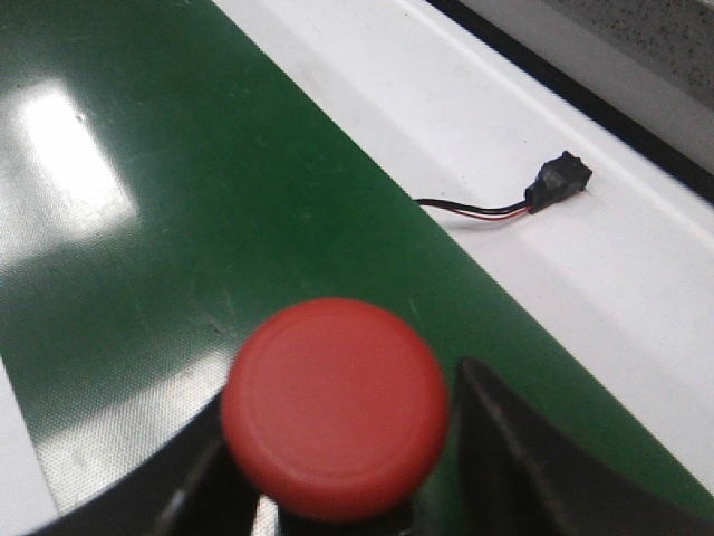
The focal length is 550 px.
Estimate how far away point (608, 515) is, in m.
0.06
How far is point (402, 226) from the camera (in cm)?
20.6
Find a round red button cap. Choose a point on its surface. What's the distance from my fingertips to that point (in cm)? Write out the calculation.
Where the fingertips would meet: pixel (367, 405), depth ~ 11.7 cm
Round red button cap: pixel (333, 402), depth ~ 8.2 cm
Ahead = object depth - fingertip depth = 8.2 - 11.7 = -3.5 cm
Right of the fingertips ~ -0.6 cm
Down from the fingertips ~ -1.0 cm
Straight-line distance = sqrt(ahead**2 + right**2 + down**2) = sqrt((-3.5)**2 + (-0.6)**2 + (-1.0)**2) = 3.7 cm
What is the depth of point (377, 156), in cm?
32.4
